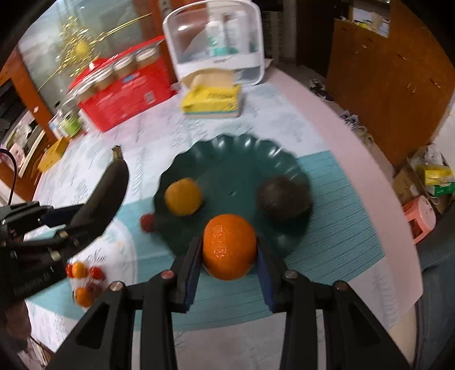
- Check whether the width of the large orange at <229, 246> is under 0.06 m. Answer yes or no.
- Yes.
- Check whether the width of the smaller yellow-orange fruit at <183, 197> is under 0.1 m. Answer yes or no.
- Yes.
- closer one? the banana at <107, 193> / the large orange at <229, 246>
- The large orange.
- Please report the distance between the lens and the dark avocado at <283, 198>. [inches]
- Approx. 8.5 in.
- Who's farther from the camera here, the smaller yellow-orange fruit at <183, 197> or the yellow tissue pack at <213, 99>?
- The yellow tissue pack.
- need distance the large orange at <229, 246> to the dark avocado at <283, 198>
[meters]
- Approx. 0.139 m.
